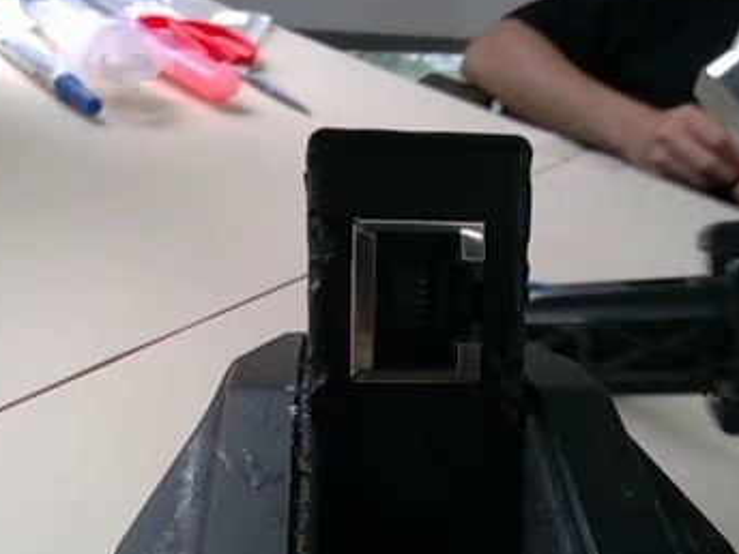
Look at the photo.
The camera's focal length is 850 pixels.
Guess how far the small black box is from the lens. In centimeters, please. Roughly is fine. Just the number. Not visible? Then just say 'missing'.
8
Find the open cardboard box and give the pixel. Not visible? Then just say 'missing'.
missing
